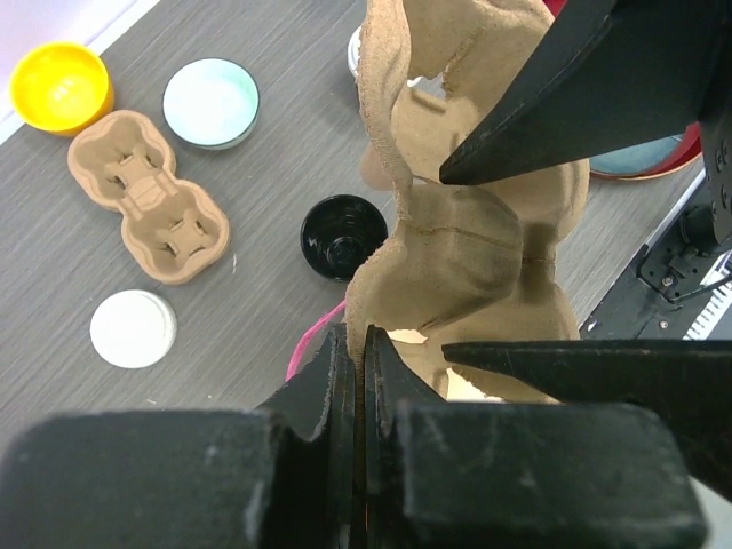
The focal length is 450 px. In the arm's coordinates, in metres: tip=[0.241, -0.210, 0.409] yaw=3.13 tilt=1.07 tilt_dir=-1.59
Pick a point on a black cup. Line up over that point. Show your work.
Black cup: at (344, 228)
Spot straight below the gripper: (356, 331)
Gap right in the image ≈ -0.012 m
Gap up in the image ≈ 0.137 m
Image right, in the arm's axes = (cos(yaw), sin(yaw)) = (cos(3.13), sin(3.13)) = (-1.000, 0.012)
Image up, in the arm's axes = (-sin(yaw), cos(yaw)) = (-0.012, -1.000)
Move = gap right × image right + gap up × image up = -0.012 × (-1.000, 0.012) + 0.137 × (-0.012, -1.000) = (0.010, -0.137) m
New position = tip + move = (0.241, -0.210) + (0.010, -0.137) = (0.251, -0.347) m
Length of the move = √(0.010² + (-0.137)²) = 0.137 m
Lined up to begin with (within 0.02 m)? 0.137 ≥ 0.02, so no
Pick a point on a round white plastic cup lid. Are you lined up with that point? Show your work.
Round white plastic cup lid: at (133, 323)
Spot straight below the gripper: (356, 331)
Gap right in the image ≈ -0.251 m
Gap up in the image ≈ 0.035 m
Image right, in the arm's axes = (cos(yaw), sin(yaw)) = (cos(3.13), sin(3.13)) = (-1.000, 0.012)
Image up, in the arm's axes = (-sin(yaw), cos(yaw)) = (-0.012, -1.000)
Move = gap right × image right + gap up × image up = -0.251 × (-1.000, 0.012) + 0.035 × (-0.012, -1.000) = (0.251, -0.038) m
New position = tip + move = (0.241, -0.210) + (0.251, -0.038) = (0.492, -0.248) m
Length of the move = √(0.251² + (-0.038)²) = 0.254 m
Lined up (within 0.02 m)? 0.254 ≥ 0.02, so no
